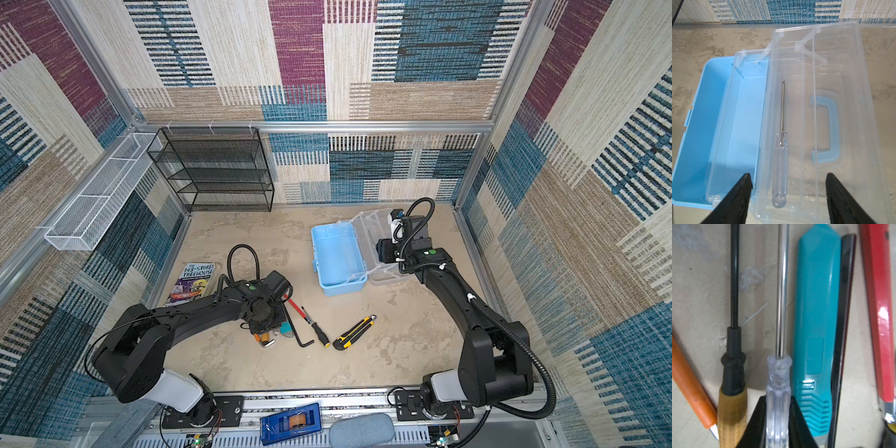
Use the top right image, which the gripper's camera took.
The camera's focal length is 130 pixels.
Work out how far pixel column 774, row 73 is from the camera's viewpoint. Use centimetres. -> 18.3 centimetres or so.
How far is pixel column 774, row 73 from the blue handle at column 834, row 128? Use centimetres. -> roughly 16.3 centimetres
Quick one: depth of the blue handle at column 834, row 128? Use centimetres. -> It's 25.9 centimetres away.
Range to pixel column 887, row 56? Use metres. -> Roughly 0.283 metres from the viewpoint.
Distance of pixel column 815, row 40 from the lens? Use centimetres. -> Estimated at 19.4 centimetres.
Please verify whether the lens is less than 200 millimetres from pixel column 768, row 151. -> Yes
